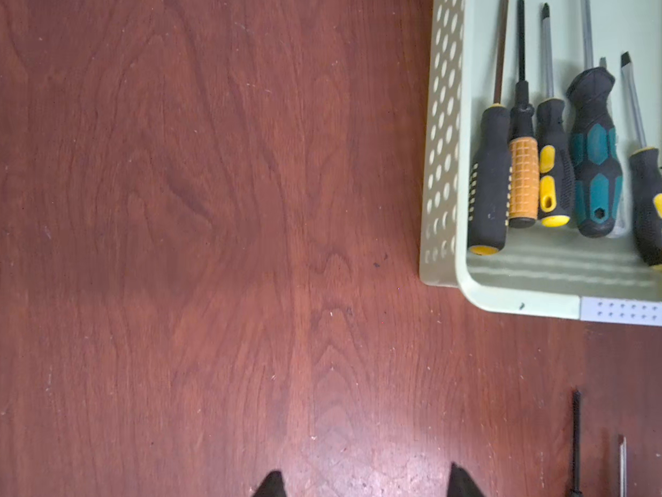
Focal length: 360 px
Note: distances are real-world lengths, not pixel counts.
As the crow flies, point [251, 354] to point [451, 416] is 13.9 cm.
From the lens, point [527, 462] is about 23.1 cm away.
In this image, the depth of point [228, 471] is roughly 22.1 cm.
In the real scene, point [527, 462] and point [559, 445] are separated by 2.7 cm, point to point.
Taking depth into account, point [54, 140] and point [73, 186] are 2.8 cm apart.
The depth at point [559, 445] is 23.4 cm.
